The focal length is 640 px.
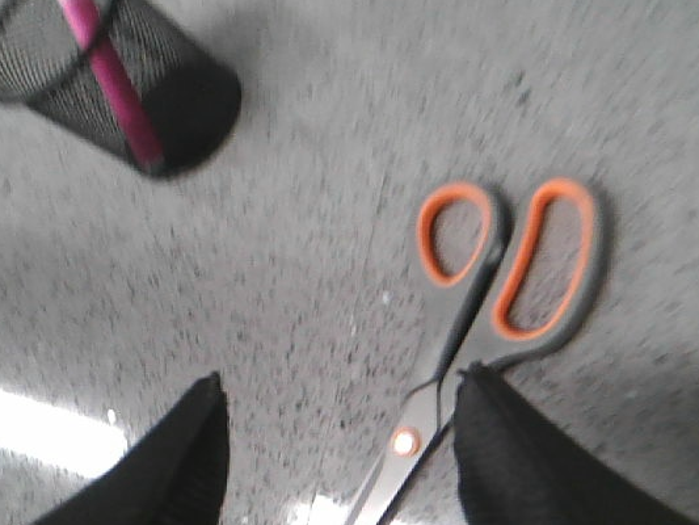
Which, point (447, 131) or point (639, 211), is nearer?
point (639, 211)

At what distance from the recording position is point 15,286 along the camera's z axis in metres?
0.392

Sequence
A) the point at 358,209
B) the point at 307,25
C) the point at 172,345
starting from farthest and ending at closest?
the point at 307,25 → the point at 172,345 → the point at 358,209

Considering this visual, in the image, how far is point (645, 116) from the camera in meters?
0.250

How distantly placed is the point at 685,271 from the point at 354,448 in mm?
139

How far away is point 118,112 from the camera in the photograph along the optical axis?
30.0 cm

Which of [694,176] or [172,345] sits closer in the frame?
[694,176]

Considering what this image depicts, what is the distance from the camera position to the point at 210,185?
0.345 metres

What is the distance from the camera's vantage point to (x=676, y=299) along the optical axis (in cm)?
22.5

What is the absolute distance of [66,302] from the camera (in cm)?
36.7

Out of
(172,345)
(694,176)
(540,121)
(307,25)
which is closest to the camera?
(694,176)

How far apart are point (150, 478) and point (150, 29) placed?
10.02 inches

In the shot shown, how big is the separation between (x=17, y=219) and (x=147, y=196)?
108 millimetres

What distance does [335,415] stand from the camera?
268mm

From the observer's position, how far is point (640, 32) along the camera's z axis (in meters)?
0.262

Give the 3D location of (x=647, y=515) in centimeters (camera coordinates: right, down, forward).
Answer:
(3.2, 2.7, 7.0)

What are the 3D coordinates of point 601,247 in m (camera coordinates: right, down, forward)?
(0.091, -0.006, 0.233)

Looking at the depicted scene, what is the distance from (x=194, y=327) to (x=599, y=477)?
261 mm

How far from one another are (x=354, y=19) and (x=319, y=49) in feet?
0.079

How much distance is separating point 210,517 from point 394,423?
0.163 metres

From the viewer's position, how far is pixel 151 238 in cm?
35.3

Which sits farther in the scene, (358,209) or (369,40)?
(369,40)

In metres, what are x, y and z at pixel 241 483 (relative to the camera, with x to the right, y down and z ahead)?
(-0.046, 0.094, 0.277)
